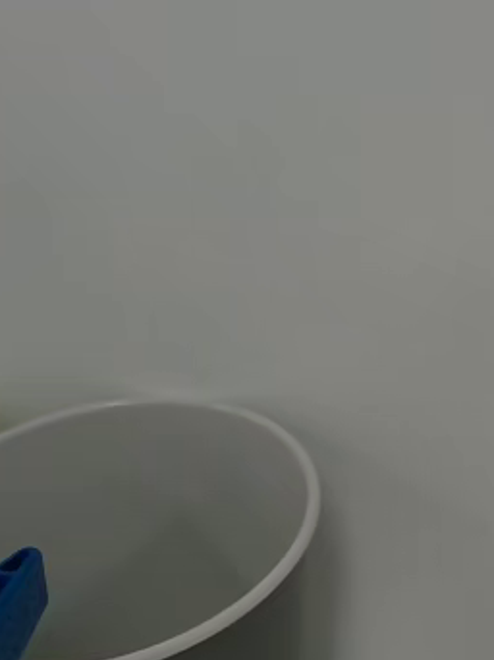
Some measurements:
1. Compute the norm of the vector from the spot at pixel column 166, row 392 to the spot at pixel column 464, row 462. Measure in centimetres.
approx 17.9 centimetres
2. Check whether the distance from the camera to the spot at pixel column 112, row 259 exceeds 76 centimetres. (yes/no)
No
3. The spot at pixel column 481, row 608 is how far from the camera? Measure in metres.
Depth: 0.461 metres.
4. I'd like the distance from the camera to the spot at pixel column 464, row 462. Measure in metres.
I'd estimate 0.419 metres.
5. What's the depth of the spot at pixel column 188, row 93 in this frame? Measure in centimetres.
Approximately 38.1 centimetres.
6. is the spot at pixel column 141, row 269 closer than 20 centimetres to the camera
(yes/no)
No
